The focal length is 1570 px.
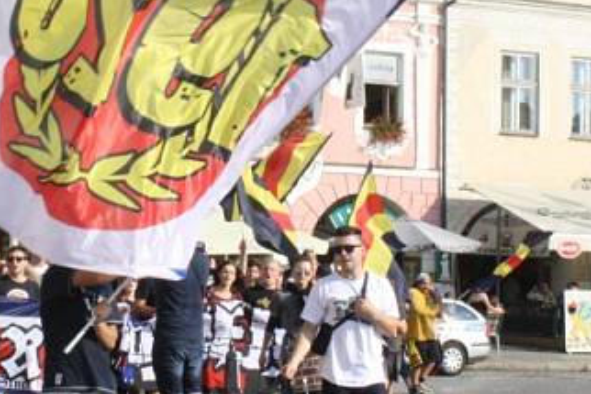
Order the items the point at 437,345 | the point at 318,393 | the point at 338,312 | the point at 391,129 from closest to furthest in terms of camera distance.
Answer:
the point at 338,312 < the point at 318,393 < the point at 437,345 < the point at 391,129

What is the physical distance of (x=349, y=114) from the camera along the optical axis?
34.8m

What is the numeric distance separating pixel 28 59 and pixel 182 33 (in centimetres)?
84

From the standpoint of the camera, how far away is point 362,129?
34.8 metres

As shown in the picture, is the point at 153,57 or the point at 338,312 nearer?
the point at 153,57

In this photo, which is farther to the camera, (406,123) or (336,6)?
(406,123)

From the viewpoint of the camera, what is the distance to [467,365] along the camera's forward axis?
27.2 meters

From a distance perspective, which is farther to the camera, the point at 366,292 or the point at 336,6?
the point at 366,292

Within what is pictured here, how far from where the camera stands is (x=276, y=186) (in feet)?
62.8

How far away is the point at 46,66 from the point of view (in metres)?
8.30

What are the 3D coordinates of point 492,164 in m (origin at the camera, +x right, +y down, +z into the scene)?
(4.48, -0.76, 36.47)

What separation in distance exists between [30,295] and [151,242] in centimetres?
625

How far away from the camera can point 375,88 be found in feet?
117

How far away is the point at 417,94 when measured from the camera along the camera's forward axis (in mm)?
35666

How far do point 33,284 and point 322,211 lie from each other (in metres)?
19.6

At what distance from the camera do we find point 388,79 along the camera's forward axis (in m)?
35.6

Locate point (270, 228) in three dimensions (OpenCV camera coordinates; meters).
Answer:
(-0.28, 0.35, 17.82)

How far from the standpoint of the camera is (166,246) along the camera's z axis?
7.98 m

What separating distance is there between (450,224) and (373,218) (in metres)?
20.1

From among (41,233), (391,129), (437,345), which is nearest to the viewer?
(41,233)

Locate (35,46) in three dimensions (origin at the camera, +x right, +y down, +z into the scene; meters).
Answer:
(-1.39, -0.81, 8.32)

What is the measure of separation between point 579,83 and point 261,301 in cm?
2366

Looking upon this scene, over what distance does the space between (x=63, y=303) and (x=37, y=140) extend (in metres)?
0.93
